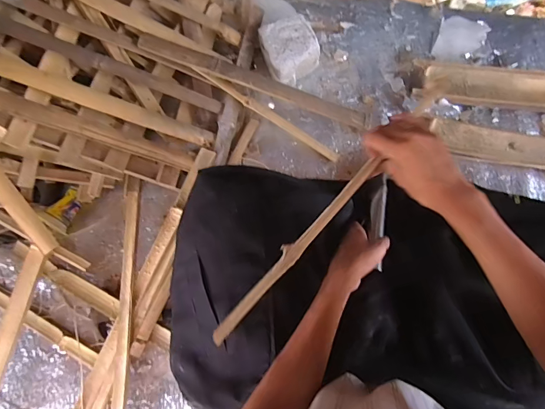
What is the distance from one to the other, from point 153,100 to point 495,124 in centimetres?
72.9

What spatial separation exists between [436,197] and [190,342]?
0.398 m

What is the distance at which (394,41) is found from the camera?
84.3 centimetres

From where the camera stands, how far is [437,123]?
0.758 metres

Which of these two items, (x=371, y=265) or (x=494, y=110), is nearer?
(x=371, y=265)

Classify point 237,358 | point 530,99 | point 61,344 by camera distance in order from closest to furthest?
1. point 237,358
2. point 61,344
3. point 530,99

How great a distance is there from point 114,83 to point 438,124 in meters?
0.673

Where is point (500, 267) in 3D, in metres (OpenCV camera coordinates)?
(0.267, 0.074, 0.419)

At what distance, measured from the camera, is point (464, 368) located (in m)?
0.520

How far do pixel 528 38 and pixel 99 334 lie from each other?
1111mm

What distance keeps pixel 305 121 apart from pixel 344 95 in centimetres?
12.1

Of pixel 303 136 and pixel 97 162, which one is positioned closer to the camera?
pixel 97 162

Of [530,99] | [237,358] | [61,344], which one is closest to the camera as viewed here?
[237,358]

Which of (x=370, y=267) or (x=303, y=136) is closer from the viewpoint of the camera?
(x=370, y=267)

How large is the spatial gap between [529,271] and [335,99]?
540mm

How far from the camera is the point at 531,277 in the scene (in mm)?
398

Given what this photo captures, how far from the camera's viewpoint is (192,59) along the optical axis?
713 millimetres

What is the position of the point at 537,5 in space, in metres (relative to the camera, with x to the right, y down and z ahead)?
(1.044, -0.785, 1.352)

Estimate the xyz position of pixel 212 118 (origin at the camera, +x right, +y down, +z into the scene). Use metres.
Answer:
(-0.128, -0.184, 0.776)

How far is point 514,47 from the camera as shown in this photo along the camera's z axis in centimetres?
80.6

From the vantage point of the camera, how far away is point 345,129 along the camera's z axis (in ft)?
2.607

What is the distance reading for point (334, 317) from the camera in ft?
1.658

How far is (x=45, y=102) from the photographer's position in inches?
25.91
